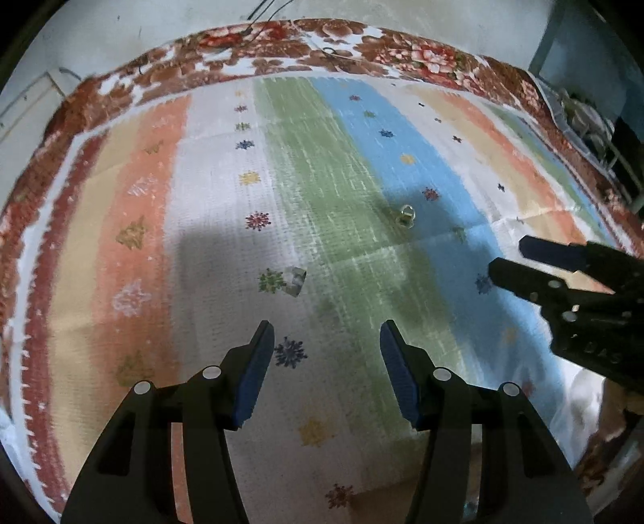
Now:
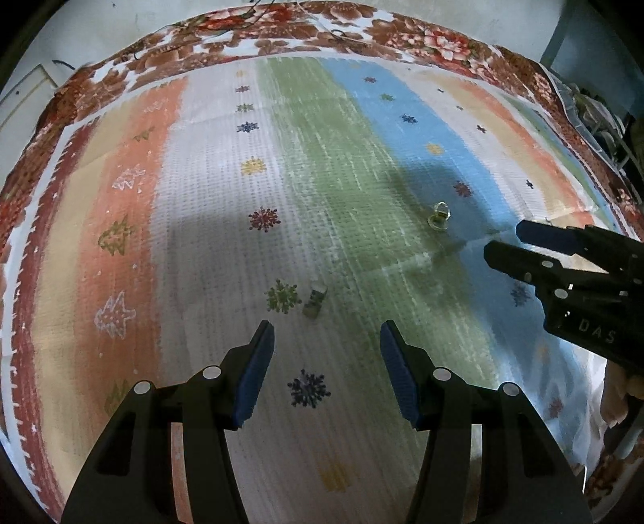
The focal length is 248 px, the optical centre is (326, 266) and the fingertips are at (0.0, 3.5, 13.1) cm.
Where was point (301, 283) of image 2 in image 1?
[286, 271]
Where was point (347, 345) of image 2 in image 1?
[322, 319]
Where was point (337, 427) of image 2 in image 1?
[313, 386]
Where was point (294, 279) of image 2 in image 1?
[281, 267]
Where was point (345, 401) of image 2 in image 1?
[320, 364]
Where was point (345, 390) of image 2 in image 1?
[320, 355]
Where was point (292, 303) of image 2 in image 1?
[279, 286]
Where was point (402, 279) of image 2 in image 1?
[369, 268]
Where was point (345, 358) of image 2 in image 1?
[320, 329]
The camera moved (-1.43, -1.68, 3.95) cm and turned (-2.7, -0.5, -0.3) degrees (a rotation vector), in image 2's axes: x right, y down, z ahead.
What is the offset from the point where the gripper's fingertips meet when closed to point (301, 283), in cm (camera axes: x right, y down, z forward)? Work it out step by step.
Same point in image 1: (286, 271)
Lens distortion: small
With the camera's turn undone = (286, 271) rotated by (2.7, 0.5, 0.3) degrees = (288, 259)
Shift in y = 259 − 283 = -24 px
Pixels from centre = 259 − 266 = -7 px
Depth = (focal length × move down − pixels from centre × move ahead) ÷ shift = (248 × (-1.68) − (-7) × 3.95) ÷ (-24) = (-416.64 − (-27.65)) ÷ (-24) = -388.99 ÷ (-24) = 16.2 cm
Right of the camera = (x − centre x) × depth ÷ focal length = (301 − 326) × 16.2 ÷ 248 = -1.6 cm
Down from the camera = (y − centre y) × depth ÷ focal length = (283 − 266) × 16.2 ÷ 248 = 1.1 cm
From the fingertips = (right, down, depth) − fingertips = (-1.6, 1.1, 16.2) − (0.0, 3.5, 13.1) = (-1.6, -2.4, 3.1) cm
Between the fingers? no
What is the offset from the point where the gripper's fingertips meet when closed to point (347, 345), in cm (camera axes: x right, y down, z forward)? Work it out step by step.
Same point in image 1: (322, 319)
Lens distortion: small
With the camera's turn undone = (322, 319) rotated by (2.7, 0.5, 0.3) degrees = (324, 307)
Shift in y = 307 − 345 = -38 px
Pixels from centre = 307 − 266 = 41 px
Depth = (focal length × move down − pixels from centre × move ahead) ÷ shift = (248 × (-1.68) − 41 × 3.95) ÷ (-38) = (-416.64 − 161.95) ÷ (-38) = -578.59 ÷ (-38) = 15.2 cm
Right of the camera ≈ 1.4 cm
Down from the camera ≈ 5.1 cm
From the fingertips = (right, down, depth) − fingertips = (1.4, 5.1, 15.2) − (0.0, 3.5, 13.1) = (1.4, 1.6, 2.1) cm
Between the fingers? no
